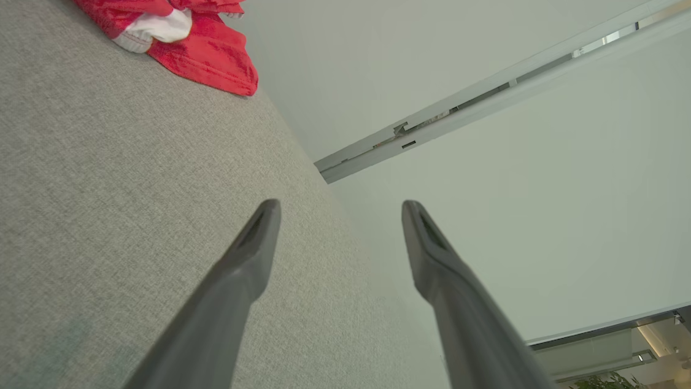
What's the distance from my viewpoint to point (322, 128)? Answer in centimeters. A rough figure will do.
~73 cm
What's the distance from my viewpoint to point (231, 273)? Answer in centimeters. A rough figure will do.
~7 cm
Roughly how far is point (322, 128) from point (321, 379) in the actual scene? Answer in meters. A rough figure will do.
~0.57 m
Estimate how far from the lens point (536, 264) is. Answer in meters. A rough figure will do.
~0.94 m
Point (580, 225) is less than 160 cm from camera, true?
yes
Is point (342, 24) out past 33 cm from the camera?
yes
